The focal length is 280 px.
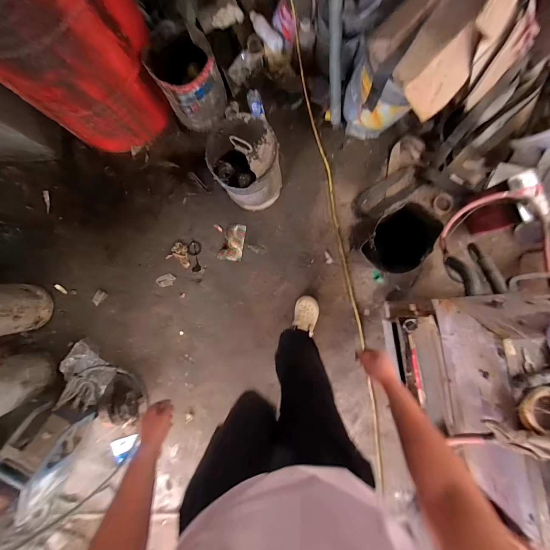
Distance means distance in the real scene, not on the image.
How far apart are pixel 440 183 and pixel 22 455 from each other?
6.543ft

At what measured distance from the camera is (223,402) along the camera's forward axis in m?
1.295

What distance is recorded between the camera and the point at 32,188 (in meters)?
1.369

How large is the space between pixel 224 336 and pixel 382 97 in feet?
3.771

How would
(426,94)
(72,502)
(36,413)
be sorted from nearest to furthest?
(426,94) → (36,413) → (72,502)

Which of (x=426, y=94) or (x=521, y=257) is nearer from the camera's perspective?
(x=426, y=94)

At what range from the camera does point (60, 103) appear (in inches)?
38.09

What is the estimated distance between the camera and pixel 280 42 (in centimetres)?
120.8

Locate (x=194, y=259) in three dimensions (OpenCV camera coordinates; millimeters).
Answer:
(-373, -74, 1313)

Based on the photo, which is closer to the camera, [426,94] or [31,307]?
[426,94]

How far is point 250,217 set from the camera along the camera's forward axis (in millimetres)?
1329

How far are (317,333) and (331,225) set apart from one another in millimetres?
498

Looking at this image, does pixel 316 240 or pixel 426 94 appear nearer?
pixel 426 94

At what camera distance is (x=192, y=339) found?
131.6cm

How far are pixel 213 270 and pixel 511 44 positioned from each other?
1.318 m

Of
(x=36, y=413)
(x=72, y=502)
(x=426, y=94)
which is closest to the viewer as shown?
(x=426, y=94)

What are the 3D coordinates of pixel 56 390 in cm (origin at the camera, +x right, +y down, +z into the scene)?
(-100.7, 53.1, 129.9)

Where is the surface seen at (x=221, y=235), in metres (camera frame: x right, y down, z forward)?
(-0.249, -0.186, 1.319)

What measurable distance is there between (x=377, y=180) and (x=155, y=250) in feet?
3.498

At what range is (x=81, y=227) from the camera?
1313mm

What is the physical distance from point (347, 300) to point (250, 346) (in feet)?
1.623

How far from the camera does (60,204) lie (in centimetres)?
133.0

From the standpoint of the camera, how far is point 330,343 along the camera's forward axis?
1.307m
